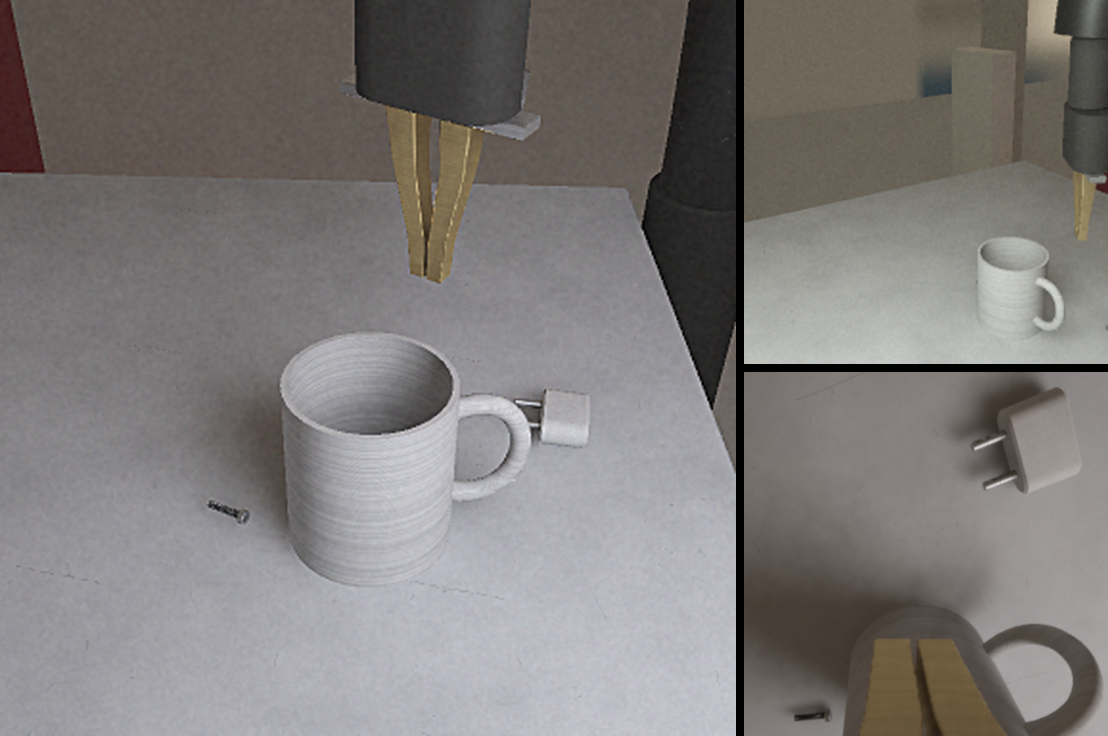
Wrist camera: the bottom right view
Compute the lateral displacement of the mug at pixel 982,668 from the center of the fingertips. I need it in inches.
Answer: 1.5 in to the right
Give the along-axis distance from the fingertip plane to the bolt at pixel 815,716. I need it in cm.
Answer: 9.4 cm
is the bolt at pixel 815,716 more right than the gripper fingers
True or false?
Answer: false
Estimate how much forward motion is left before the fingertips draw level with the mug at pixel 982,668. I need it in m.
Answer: 0.053 m
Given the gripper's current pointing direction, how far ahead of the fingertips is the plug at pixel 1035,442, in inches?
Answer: 3.4 in
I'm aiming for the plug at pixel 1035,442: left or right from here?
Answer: right
